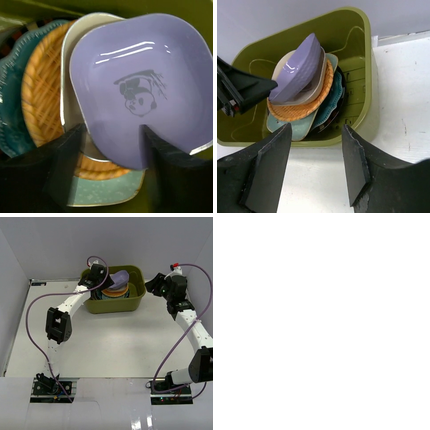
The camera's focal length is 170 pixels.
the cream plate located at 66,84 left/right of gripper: Left
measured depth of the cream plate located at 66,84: 15.0cm
